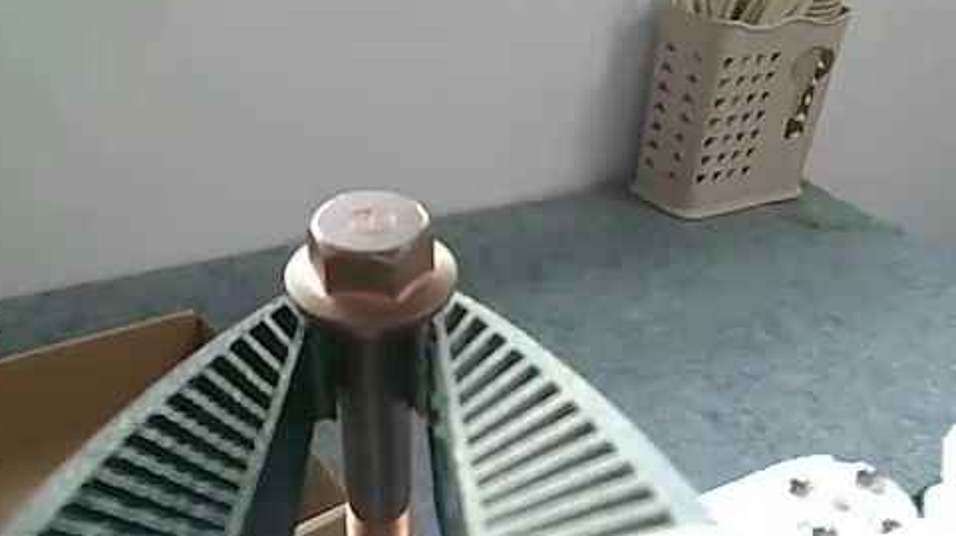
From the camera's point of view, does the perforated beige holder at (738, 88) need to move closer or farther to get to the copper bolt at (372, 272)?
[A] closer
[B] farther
[A] closer

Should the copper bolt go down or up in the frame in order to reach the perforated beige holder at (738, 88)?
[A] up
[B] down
[A] up

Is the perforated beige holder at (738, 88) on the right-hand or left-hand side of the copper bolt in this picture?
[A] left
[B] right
[B] right

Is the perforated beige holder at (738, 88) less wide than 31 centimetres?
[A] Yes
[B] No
[A] Yes

